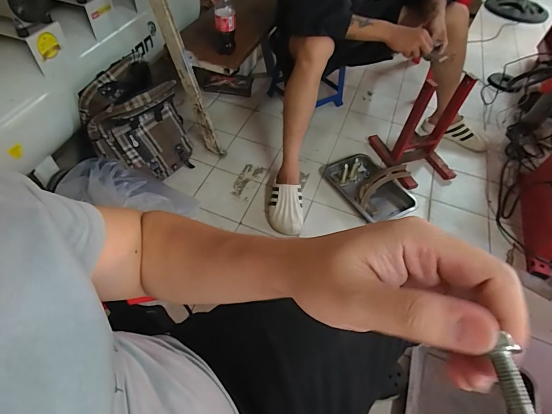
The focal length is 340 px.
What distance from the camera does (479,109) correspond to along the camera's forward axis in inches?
61.46

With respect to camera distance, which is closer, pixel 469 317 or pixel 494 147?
pixel 469 317

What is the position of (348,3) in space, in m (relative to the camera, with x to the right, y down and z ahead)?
(0.191, -0.540, 0.894)

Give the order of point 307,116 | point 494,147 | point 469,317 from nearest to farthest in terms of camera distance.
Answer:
point 469,317, point 307,116, point 494,147

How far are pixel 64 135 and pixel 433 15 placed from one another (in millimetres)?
1140

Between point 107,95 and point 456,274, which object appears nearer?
point 456,274

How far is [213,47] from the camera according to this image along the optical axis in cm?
102.1

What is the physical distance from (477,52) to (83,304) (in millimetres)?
2207

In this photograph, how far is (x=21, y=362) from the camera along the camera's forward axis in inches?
6.90

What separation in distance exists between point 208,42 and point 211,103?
47.0 cm

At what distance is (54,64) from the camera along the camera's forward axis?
2.813 ft

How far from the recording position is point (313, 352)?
1.295ft

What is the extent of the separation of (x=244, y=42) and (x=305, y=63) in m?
0.203

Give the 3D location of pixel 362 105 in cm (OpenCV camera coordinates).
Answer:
(38.5, -46.2, 155.9)

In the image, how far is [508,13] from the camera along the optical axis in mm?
2093

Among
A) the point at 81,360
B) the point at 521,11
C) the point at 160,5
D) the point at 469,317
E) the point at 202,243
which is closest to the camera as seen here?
the point at 469,317

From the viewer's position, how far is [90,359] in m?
0.202

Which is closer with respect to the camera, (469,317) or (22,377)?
(469,317)

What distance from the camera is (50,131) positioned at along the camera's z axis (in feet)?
3.191

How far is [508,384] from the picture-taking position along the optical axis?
0.446ft

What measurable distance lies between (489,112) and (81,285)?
1801 millimetres

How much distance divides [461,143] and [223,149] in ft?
3.106

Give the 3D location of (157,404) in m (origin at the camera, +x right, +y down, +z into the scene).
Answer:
(-0.098, 0.160, 0.286)
